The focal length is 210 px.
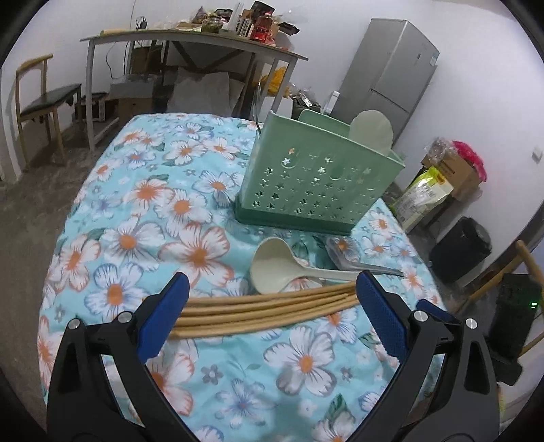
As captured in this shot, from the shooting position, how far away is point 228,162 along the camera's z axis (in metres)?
0.314

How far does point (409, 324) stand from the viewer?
60mm

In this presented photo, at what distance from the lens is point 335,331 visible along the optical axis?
0.610ft

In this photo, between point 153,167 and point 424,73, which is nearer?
point 153,167

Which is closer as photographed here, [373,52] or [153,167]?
[153,167]

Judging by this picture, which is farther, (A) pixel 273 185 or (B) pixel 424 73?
(B) pixel 424 73

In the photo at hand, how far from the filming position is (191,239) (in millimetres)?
198

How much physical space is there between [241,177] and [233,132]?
0.471 feet

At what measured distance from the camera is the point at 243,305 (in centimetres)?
17.1

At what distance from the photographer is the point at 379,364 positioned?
0.546ft

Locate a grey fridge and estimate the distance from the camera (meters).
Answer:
(391,71), 1.338 meters

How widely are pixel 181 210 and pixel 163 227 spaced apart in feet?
0.089

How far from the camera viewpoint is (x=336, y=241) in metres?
0.285

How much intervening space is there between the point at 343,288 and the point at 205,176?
0.226 meters

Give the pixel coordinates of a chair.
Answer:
[44,99]

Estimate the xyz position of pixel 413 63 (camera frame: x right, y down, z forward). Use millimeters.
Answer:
(1336, -1459, 1239)

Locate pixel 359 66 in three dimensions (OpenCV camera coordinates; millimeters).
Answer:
(901, -1562, 1621)

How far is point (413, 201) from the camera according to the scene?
50.05 inches

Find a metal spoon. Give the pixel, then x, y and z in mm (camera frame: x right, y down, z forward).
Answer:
(343, 258), at (92, 56, 258)

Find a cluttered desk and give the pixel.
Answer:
[190,37]

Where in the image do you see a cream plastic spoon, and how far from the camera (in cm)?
(275, 270), 20.8 cm

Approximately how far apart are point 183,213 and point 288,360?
0.584 feet

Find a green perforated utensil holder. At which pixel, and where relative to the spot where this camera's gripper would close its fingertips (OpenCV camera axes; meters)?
(316,180), offset (0.049, -0.074, 0.097)
